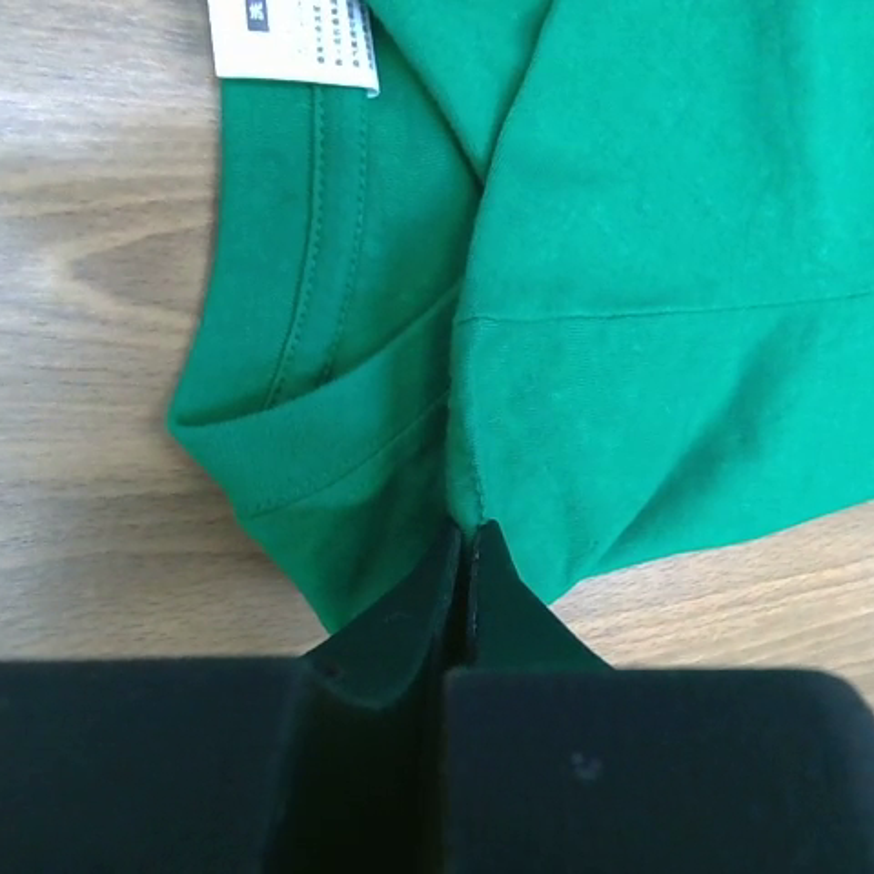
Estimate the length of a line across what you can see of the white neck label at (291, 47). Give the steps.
True size ~ 2.9 cm
Edge pixels: (213, 47), (372, 47)
Size in pixels = 372 - 213 = 159 px
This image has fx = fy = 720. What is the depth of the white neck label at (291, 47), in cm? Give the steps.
Distance = focal length * true size / size in pixels = 720 * 2.9 / 159 = 13.1 cm
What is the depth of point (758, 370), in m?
0.20
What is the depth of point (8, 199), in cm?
12.1
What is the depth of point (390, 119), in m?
0.14
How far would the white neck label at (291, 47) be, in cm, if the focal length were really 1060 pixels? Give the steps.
Distance = focal length * true size / size in pixels = 1060 * 2.9 / 159 = 19.3 cm
